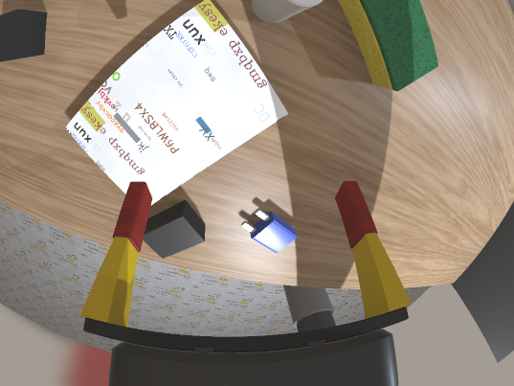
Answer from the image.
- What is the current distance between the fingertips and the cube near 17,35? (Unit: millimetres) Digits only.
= 226
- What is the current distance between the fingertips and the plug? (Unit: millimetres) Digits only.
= 146
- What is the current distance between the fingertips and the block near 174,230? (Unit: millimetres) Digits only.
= 134
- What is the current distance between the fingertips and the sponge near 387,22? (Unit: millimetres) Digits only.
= 184
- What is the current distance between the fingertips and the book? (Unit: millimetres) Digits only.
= 106
